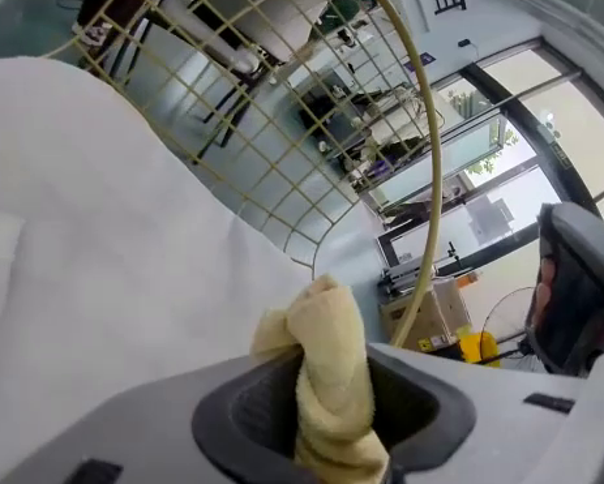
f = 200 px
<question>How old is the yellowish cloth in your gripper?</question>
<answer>I can't tell the cloth's age from this photo.</answer>
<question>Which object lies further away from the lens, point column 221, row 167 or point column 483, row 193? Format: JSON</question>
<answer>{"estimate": "point column 483, row 193"}</answer>
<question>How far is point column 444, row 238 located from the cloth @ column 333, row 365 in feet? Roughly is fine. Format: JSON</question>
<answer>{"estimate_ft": 9}</answer>
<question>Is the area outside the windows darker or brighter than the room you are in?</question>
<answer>Brighter than the room</answer>
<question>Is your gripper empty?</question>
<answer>No, it's holding a yellowish cloth.</answer>
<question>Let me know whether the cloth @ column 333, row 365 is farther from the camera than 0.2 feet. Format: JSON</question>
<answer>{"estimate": true}</answer>
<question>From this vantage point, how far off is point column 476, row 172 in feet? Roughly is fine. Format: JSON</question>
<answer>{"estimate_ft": 6}</answer>
